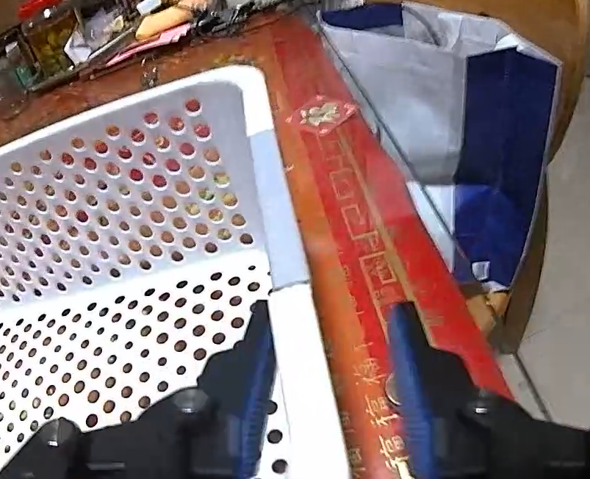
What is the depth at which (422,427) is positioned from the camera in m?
0.078

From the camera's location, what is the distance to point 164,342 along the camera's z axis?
0.837 feet

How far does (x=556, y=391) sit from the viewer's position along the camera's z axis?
0.861 meters

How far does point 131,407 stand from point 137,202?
0.389 ft

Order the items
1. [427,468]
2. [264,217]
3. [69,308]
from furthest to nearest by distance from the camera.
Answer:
1. [69,308]
2. [264,217]
3. [427,468]

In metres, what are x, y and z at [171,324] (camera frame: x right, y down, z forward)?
(-0.073, 0.051, 0.257)

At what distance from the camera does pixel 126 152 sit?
0.774ft

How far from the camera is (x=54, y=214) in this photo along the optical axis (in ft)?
0.841

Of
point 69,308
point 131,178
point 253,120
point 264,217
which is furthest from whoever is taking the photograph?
point 69,308

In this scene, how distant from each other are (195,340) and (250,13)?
53.1cm

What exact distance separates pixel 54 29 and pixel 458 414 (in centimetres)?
75.2

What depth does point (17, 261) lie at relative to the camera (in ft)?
0.906

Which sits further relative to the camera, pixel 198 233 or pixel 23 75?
pixel 23 75

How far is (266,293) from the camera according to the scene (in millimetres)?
262

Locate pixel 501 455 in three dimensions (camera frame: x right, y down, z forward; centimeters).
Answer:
(3.4, 3.8, 6.4)

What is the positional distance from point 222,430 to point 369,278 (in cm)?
19.2

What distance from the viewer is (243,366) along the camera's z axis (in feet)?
0.323

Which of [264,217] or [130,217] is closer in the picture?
[264,217]

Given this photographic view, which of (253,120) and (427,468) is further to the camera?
(253,120)

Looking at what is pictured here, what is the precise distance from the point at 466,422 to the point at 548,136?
47.1 cm

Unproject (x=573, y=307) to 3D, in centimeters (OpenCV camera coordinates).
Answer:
(69.9, 18.8, 98.0)

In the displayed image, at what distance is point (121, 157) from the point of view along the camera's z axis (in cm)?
23.8

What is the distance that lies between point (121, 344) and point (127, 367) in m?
0.016
